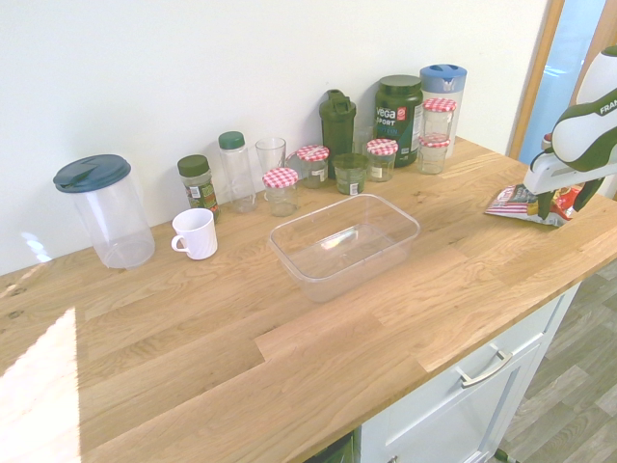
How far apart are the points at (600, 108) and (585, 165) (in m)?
0.08
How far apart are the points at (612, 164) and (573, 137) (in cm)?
7.1
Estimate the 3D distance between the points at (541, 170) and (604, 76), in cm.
17.1
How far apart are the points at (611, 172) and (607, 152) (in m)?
0.26
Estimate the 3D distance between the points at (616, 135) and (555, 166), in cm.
20.8
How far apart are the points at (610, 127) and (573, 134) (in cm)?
5.3
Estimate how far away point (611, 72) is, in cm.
56.3
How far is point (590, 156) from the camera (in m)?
0.53
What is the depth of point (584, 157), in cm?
53.6
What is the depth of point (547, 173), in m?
0.69
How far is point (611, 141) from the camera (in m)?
0.49
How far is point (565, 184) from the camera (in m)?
0.72
